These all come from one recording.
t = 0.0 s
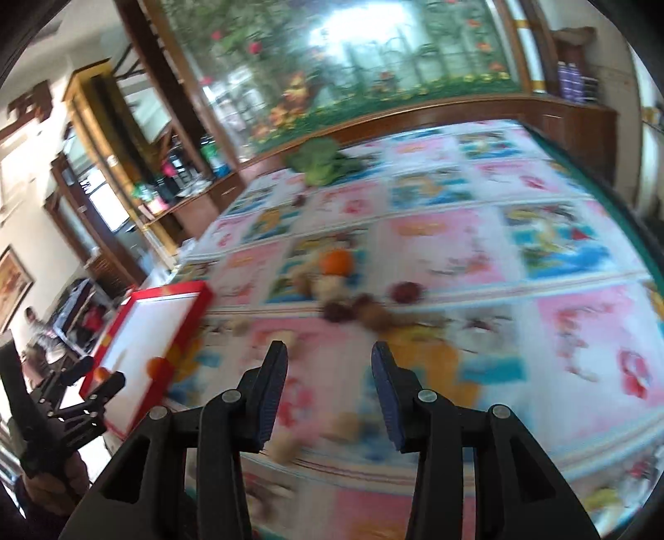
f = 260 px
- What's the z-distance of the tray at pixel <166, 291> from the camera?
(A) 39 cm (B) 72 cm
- (A)
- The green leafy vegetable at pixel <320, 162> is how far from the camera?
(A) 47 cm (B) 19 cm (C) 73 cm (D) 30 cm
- (A)
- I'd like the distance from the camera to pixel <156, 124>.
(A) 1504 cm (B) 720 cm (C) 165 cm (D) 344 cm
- (D)
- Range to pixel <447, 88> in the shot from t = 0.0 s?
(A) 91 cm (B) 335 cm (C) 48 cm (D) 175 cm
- (A)
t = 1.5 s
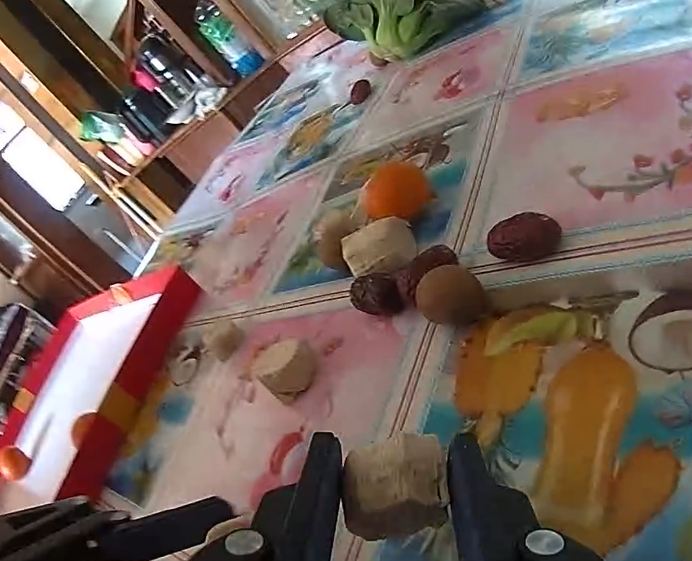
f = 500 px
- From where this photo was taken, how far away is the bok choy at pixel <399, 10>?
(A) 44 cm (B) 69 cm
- (A)
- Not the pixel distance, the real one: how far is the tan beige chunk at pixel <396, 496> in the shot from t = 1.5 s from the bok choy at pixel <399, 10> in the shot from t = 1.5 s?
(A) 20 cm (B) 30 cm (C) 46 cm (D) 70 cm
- (C)
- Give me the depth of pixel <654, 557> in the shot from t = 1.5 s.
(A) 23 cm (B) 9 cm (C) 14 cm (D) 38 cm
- (B)
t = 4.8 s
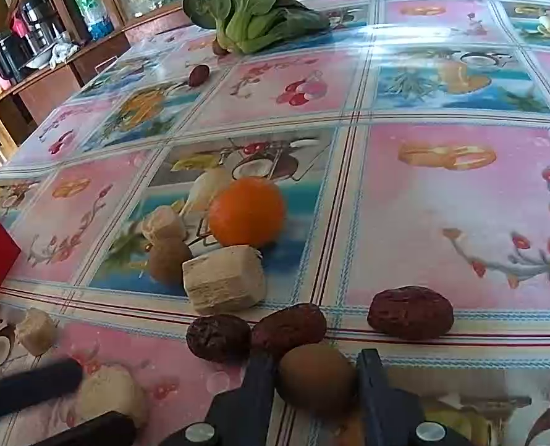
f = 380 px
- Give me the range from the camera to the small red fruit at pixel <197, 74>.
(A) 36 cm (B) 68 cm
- (A)
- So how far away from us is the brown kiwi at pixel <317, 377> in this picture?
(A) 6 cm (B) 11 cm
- (B)
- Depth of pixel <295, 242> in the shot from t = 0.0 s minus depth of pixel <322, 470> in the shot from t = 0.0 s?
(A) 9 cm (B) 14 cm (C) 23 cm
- (C)
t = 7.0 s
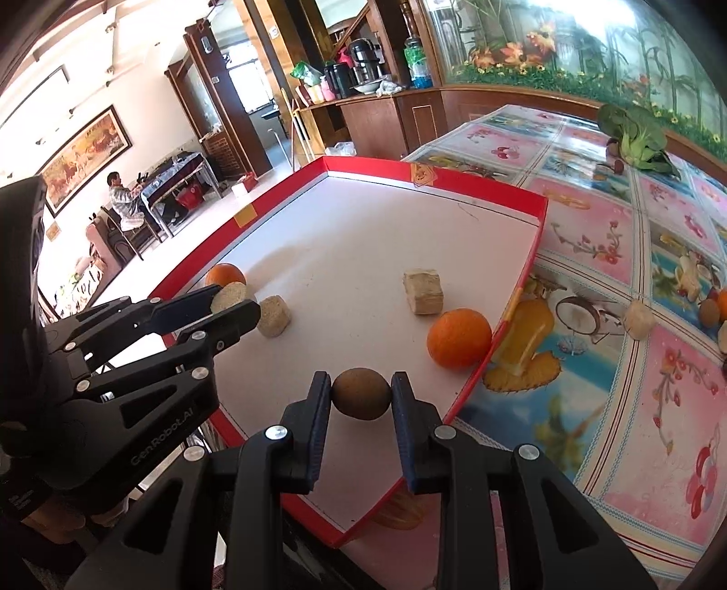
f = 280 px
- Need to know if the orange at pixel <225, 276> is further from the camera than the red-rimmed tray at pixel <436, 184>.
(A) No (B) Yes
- (A)
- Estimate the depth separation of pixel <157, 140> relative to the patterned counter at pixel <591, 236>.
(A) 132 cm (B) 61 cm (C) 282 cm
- (C)
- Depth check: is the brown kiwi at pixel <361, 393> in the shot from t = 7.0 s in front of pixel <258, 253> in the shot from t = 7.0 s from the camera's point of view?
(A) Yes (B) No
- (A)
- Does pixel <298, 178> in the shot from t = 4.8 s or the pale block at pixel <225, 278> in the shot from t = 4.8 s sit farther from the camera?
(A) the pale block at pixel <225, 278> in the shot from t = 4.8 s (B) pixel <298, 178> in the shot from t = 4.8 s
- (B)
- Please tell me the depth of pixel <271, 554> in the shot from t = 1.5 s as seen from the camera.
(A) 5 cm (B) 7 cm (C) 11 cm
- (B)
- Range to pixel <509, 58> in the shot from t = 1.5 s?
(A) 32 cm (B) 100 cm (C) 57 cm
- (A)
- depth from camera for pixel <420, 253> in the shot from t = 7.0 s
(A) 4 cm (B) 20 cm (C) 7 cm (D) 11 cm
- (B)
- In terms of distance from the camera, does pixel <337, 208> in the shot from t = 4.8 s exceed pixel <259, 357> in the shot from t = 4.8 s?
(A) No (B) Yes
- (B)
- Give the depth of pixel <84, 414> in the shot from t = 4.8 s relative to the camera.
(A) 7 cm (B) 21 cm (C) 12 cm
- (C)
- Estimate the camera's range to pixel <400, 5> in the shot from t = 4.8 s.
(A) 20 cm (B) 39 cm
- (B)
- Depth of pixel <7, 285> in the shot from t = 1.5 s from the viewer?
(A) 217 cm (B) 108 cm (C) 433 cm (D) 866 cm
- (C)
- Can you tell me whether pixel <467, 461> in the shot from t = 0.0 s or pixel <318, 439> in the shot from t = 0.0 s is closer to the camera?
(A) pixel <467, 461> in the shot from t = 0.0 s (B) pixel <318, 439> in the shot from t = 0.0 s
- (A)
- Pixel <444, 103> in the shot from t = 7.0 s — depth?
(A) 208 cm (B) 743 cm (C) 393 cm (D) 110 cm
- (D)
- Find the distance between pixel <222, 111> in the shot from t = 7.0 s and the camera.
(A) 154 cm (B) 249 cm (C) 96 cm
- (B)
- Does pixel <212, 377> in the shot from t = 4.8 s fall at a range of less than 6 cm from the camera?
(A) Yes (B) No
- (B)
